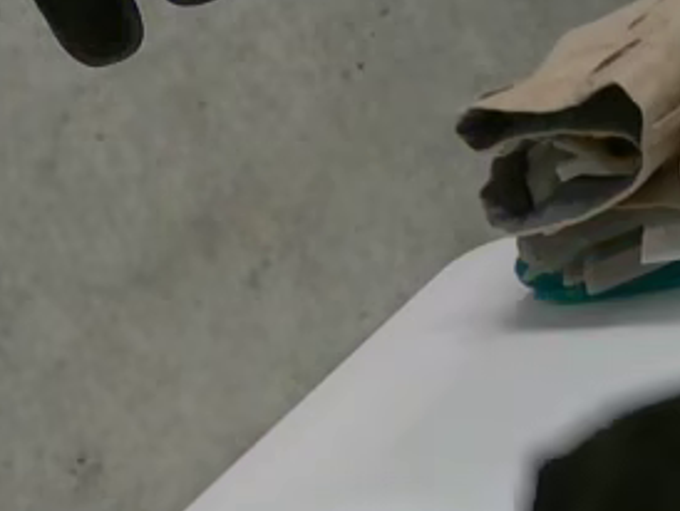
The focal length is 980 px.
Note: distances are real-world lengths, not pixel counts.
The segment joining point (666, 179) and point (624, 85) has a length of 8 centimetres.
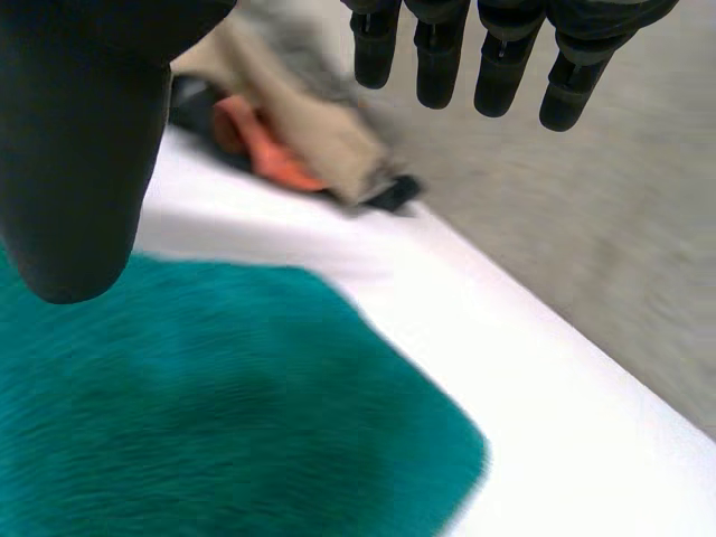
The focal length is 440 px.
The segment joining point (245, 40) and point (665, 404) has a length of 66 centimetres.
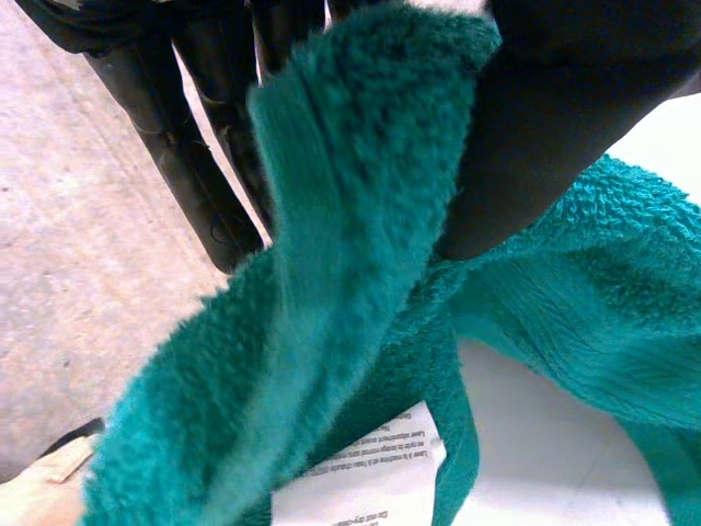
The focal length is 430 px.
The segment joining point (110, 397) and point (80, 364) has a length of 6 centimetres.
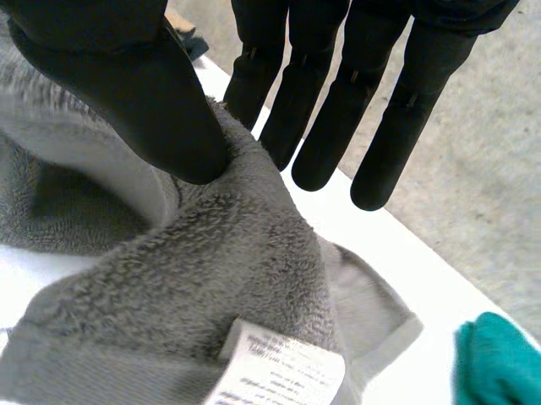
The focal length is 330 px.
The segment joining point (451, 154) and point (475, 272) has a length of 23 centimetres.
